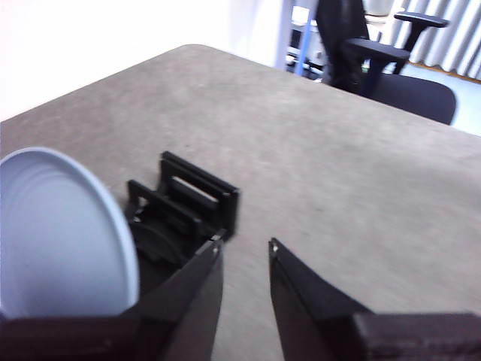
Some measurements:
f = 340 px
[request] What left-right shift would put the TCP in line with the blue plate at (64,237)? Roughly is fine.
[reply] Looks like 15 centimetres left.
[request] how far do I still have to push forward to be even with the blue plate at (64,237)
Roughly is fine.
[reply] Something like 14 centimetres.
